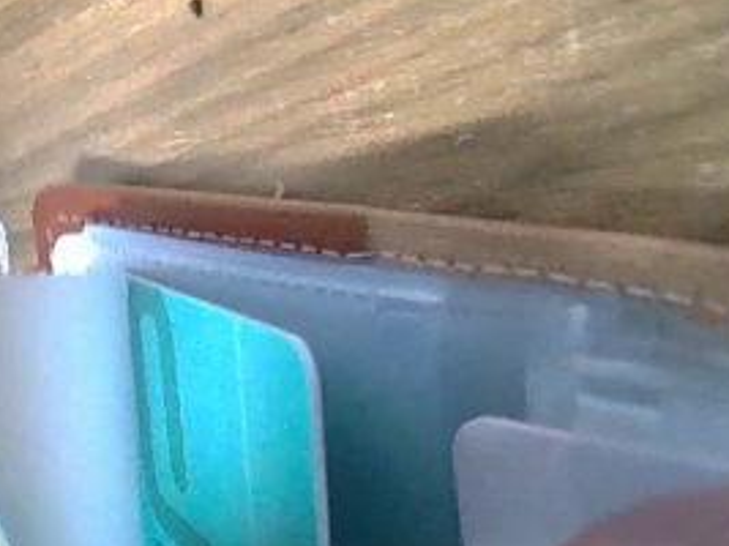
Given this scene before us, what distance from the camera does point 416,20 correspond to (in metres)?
0.086

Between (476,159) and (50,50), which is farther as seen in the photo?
(50,50)

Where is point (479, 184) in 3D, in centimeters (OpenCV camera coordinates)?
(0.8, -0.6, 8.4)

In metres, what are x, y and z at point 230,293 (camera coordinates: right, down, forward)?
(-0.013, 0.002, 0.104)

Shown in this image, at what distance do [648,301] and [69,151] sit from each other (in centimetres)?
8.4

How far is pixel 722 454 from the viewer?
0.218 ft

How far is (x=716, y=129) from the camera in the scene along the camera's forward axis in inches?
2.72

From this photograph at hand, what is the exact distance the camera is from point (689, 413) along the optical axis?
6.9cm

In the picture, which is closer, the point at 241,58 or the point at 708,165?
the point at 708,165

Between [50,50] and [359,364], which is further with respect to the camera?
[50,50]

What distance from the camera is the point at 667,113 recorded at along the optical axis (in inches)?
2.81

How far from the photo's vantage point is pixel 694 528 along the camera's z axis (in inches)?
2.61

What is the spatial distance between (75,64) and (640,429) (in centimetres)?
8.6

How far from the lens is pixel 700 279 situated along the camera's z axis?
0.071 metres

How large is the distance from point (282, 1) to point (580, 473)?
0.164 feet

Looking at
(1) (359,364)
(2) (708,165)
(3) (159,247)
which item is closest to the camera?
(2) (708,165)

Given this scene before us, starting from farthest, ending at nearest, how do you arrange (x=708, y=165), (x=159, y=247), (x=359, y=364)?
(x=159, y=247) > (x=359, y=364) > (x=708, y=165)

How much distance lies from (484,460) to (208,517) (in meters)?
0.030

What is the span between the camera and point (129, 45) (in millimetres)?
119

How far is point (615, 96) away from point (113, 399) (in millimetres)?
61

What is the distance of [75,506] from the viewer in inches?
4.21

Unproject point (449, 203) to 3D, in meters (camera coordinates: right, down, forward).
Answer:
(0.006, -0.005, 0.086)
